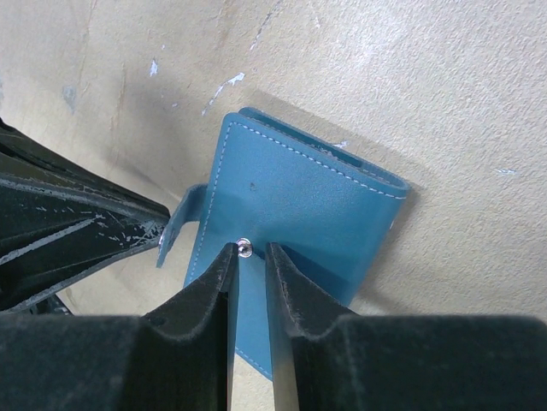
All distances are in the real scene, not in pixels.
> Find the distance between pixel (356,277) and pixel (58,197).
roughly 0.116m
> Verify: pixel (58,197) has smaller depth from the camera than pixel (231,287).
no
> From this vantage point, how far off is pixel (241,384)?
Around 0.206m.
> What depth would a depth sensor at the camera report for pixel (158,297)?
Approximately 0.232m.
